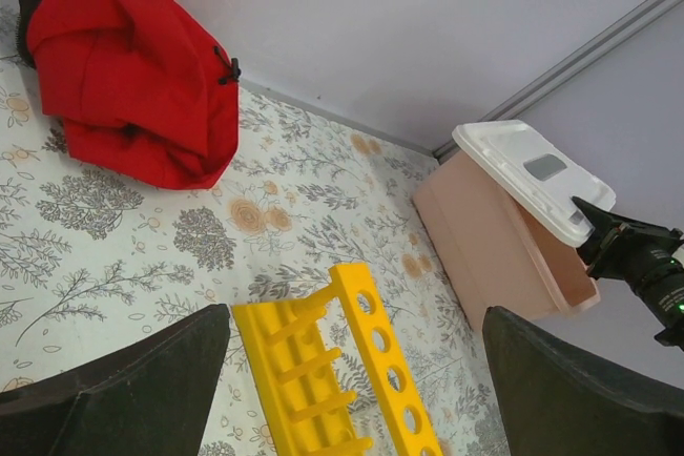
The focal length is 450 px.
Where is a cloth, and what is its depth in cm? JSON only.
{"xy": [137, 73], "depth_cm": 34.5}
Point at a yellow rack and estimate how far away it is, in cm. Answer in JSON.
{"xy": [319, 447], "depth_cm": 36.1}
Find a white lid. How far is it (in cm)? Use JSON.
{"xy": [526, 165], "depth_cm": 61.7}
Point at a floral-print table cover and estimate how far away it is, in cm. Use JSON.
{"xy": [75, 256], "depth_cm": 30.3}
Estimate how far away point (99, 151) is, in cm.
32.5
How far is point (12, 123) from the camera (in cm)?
31.2
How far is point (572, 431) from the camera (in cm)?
8.8
